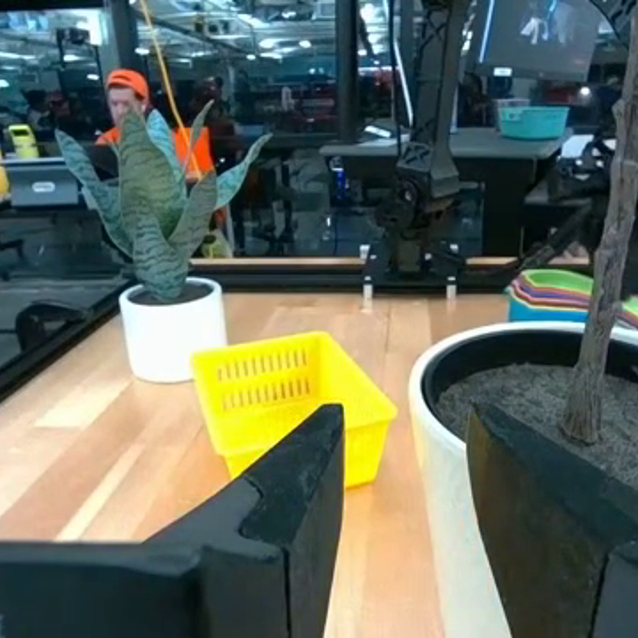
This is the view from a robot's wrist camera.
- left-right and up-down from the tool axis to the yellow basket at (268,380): 79 mm left, then 149 mm down
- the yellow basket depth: 475 mm
